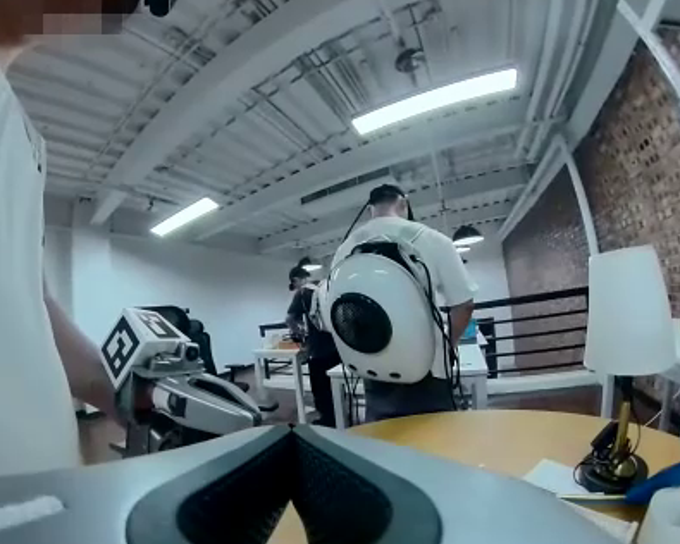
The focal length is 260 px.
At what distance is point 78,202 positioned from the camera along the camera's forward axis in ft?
8.440

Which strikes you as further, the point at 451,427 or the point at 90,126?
the point at 90,126

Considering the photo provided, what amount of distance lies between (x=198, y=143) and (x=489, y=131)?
10.212ft

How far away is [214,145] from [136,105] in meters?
0.940

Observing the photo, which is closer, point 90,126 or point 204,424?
point 204,424

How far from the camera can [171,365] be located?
0.226 m

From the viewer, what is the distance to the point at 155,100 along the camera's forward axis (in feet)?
6.074

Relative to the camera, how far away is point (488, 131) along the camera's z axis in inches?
97.92

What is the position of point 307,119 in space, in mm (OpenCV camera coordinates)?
(-306, -1617, 2569)

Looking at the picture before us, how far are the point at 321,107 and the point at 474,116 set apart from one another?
5.236ft

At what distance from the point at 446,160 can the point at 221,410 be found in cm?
396.3

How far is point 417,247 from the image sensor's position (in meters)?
0.937

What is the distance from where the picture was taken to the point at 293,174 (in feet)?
11.080

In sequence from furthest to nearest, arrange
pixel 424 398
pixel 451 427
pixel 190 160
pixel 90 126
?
pixel 190 160 > pixel 90 126 > pixel 424 398 > pixel 451 427

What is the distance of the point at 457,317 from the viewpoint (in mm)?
950

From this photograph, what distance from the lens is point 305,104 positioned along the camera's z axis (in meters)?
2.363

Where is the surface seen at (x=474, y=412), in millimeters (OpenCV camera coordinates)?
(418, 409, 687)

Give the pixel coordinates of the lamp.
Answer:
(625, 345)
